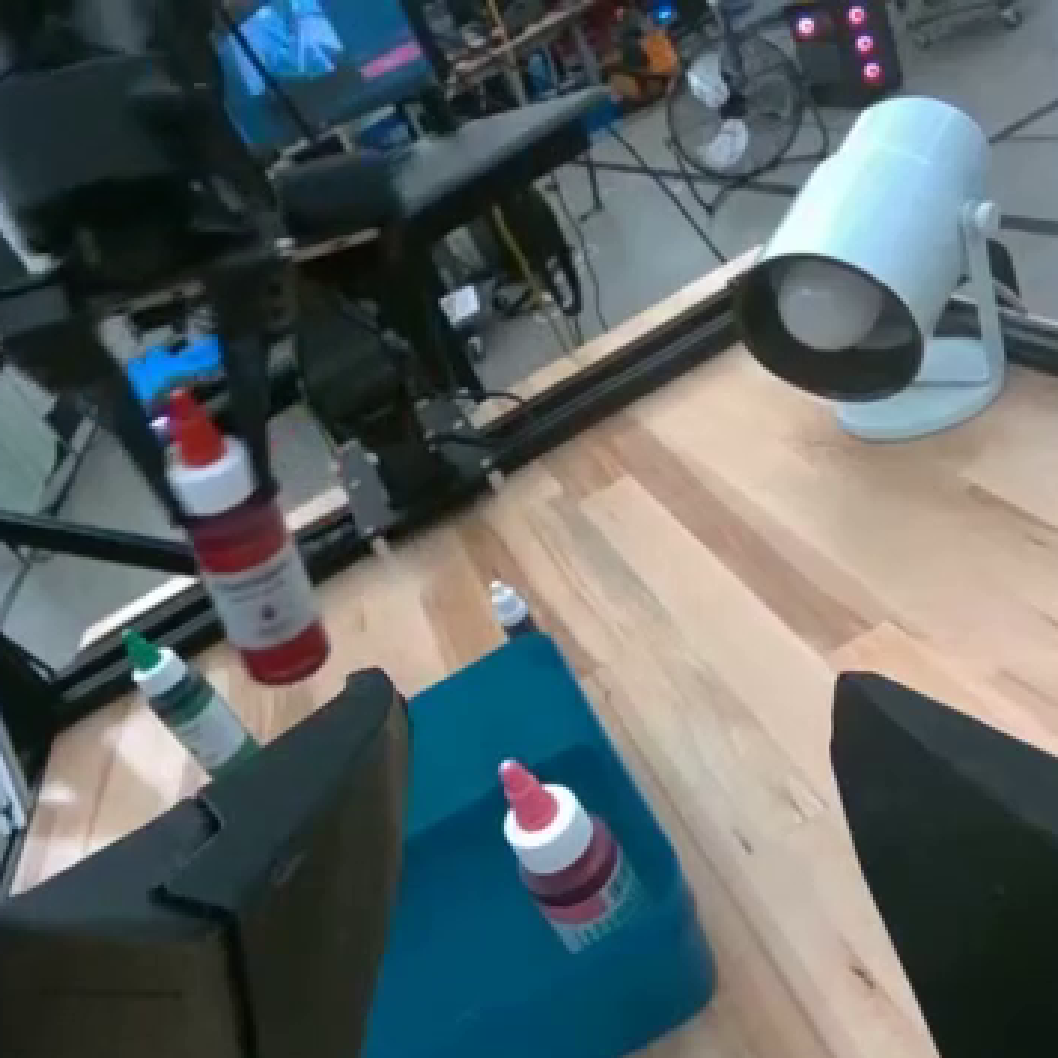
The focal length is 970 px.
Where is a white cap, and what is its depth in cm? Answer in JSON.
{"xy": [549, 847], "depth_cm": 31.7}
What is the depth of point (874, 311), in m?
0.536
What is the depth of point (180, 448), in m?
0.324
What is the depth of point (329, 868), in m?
0.076
